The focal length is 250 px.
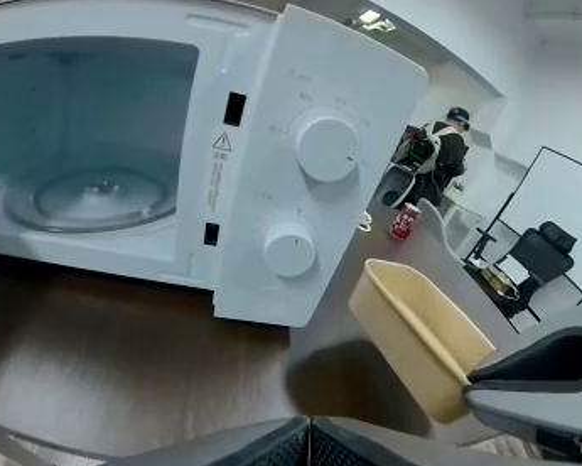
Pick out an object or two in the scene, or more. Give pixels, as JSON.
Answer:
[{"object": "glass turntable", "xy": [95, 195]}]

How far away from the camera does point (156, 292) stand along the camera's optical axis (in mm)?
249

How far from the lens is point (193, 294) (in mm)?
262

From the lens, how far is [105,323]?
19.8 cm

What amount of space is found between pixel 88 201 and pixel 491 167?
363.9cm

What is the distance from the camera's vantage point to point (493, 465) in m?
0.04

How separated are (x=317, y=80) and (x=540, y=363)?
22.3 centimetres

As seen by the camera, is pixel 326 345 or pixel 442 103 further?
pixel 442 103

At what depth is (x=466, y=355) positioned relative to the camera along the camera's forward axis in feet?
0.68

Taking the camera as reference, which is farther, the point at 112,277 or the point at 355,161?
the point at 112,277

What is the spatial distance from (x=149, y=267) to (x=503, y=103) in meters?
3.85

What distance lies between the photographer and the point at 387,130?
161 mm

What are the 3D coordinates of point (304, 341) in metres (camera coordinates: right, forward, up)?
(0.014, 0.252, -0.115)

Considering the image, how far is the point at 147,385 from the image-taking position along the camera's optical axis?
0.16 meters

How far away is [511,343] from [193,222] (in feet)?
0.86

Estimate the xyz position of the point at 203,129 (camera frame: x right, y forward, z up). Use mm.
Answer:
(-62, 181, 76)

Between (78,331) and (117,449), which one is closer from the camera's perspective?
(117,449)

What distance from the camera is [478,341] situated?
0.20 m
